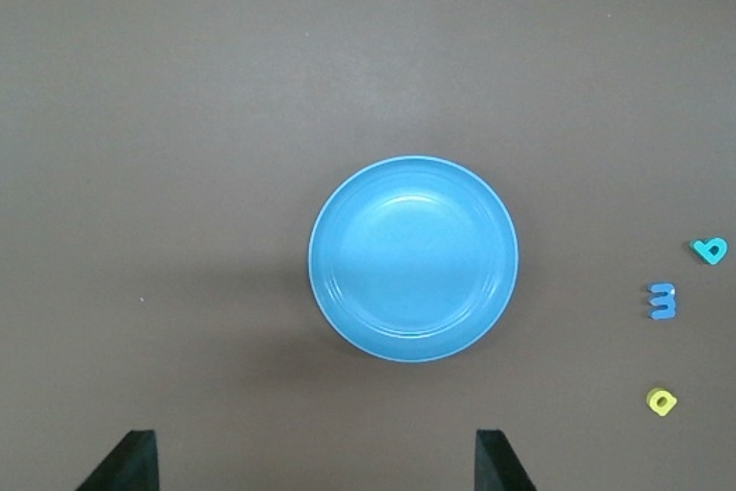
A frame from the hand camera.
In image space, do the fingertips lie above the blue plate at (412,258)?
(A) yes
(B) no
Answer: B
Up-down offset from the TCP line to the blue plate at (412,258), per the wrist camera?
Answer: 1.1 centimeters up.
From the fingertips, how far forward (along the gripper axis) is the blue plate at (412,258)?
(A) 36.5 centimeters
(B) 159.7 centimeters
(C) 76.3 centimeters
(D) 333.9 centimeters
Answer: A
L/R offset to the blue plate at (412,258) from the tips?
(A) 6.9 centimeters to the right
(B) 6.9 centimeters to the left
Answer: A
